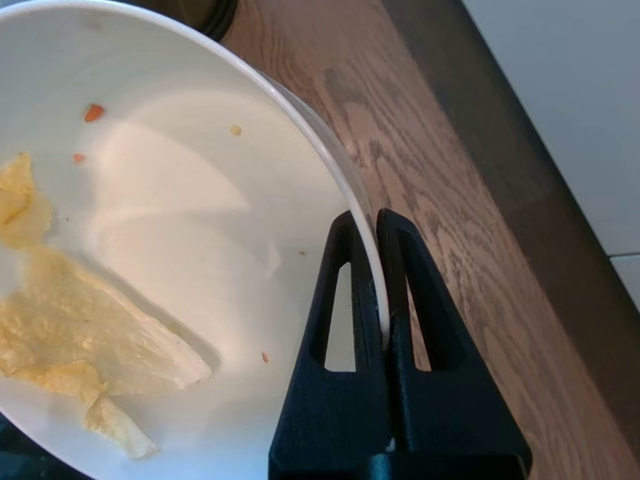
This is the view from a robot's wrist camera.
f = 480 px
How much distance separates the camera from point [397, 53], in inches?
Point [397, 53] sits about 27.4 inches away.
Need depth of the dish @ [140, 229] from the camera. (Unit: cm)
Its depth is about 16.0 centimeters.
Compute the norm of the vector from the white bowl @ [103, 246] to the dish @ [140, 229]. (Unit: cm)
roughly 1.5 centimeters
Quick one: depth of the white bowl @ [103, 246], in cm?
It's about 16.2 centimeters away.
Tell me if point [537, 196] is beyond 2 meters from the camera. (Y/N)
N
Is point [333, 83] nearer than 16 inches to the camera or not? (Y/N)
N
